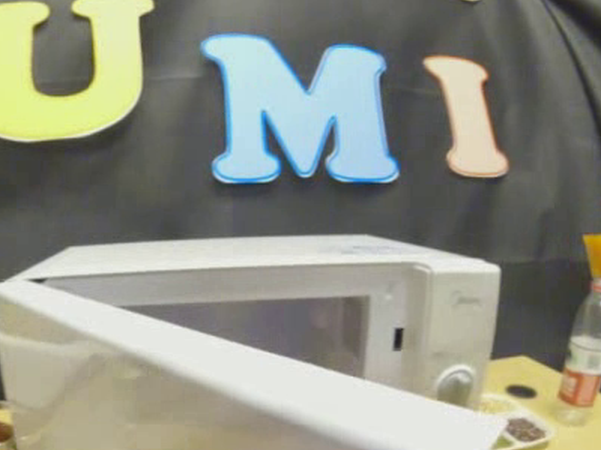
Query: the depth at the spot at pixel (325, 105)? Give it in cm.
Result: I'd estimate 89.4 cm.
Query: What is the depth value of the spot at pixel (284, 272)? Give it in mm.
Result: About 392 mm.
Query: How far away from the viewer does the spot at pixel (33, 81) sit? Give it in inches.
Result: The camera is 27.8 in from the spot at pixel (33, 81).
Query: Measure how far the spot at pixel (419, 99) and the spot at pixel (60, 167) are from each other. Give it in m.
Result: roughly 0.717 m
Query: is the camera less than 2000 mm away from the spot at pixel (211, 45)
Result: yes
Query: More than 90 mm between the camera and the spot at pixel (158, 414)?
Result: yes
